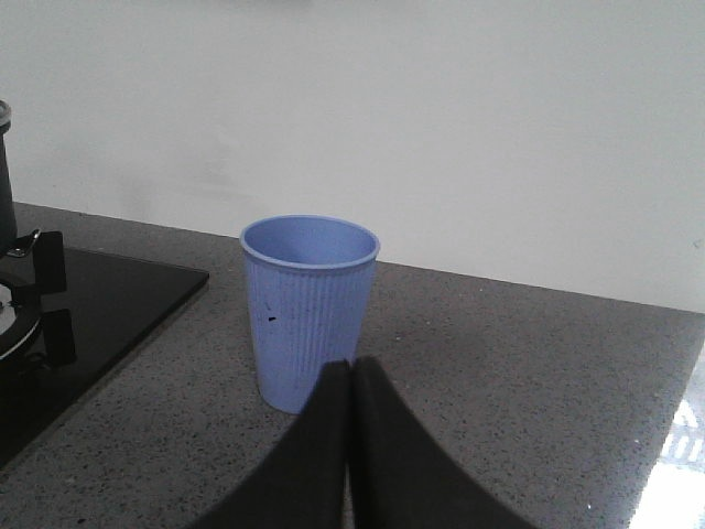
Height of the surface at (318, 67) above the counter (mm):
184
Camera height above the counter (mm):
226
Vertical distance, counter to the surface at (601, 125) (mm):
162
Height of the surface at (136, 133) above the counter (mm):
99
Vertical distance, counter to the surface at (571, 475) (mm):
0
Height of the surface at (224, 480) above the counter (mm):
0
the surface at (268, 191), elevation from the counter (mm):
56
